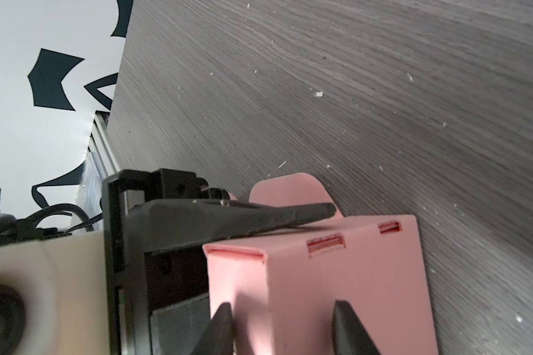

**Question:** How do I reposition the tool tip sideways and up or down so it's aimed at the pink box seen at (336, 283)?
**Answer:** 1.9 cm right / 0.5 cm up

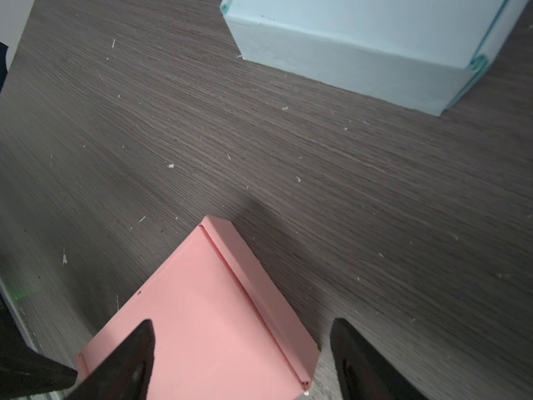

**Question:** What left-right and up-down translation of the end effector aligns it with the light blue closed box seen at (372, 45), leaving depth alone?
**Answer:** 6.7 cm right / 10.3 cm up

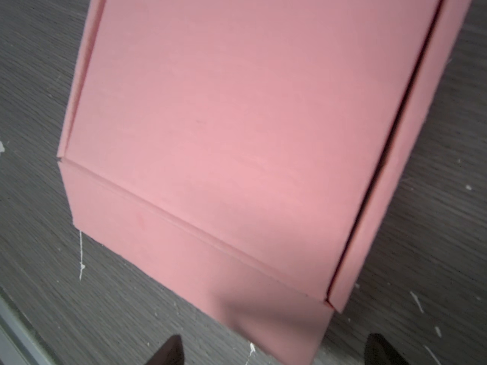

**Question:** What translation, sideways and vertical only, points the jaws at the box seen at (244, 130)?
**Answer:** 1.1 cm left / 6.8 cm up

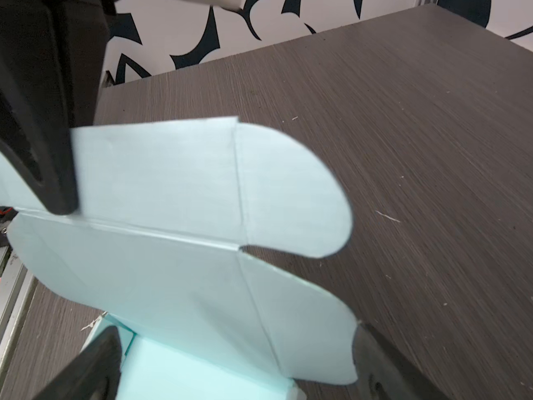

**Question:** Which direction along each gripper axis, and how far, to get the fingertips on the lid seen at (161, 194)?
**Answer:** 2.7 cm left / 3.7 cm up / 2.6 cm forward

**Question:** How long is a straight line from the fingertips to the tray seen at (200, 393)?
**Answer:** 15.2 cm

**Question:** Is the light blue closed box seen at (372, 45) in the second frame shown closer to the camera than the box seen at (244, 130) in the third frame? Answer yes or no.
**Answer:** no

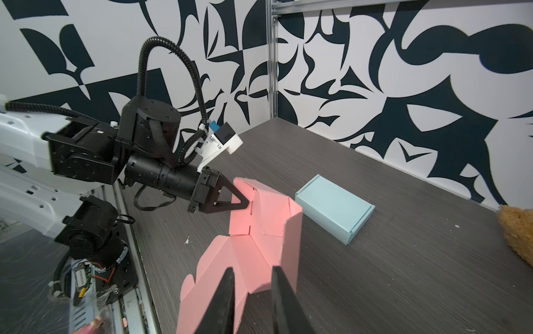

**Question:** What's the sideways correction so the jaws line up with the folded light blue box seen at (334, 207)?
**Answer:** 19.2 cm right

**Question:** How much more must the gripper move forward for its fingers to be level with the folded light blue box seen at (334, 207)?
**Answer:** 28.9 cm

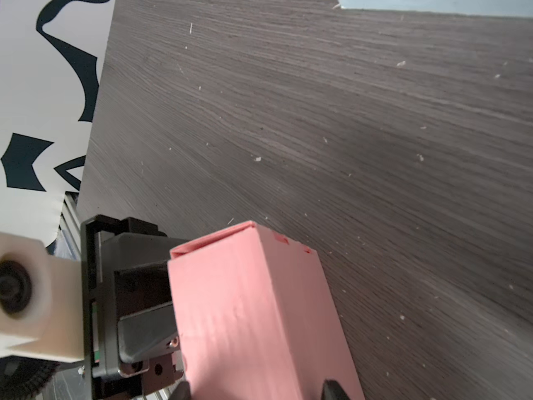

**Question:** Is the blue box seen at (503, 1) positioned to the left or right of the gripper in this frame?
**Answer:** right

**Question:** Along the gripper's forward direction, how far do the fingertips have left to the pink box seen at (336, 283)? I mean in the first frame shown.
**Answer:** 0.8 cm

